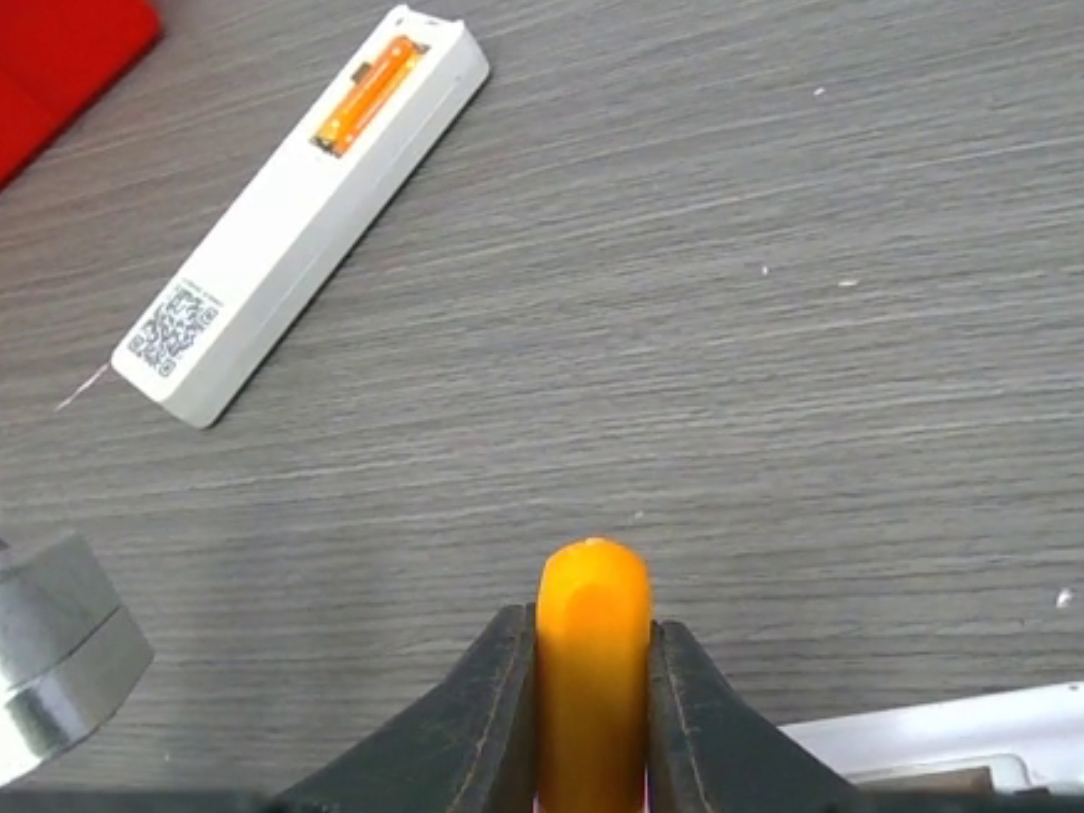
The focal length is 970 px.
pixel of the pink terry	no pink terry visible
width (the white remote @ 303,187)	3.7 centimeters
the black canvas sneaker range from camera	no black canvas sneaker in this image
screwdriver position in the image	594,774
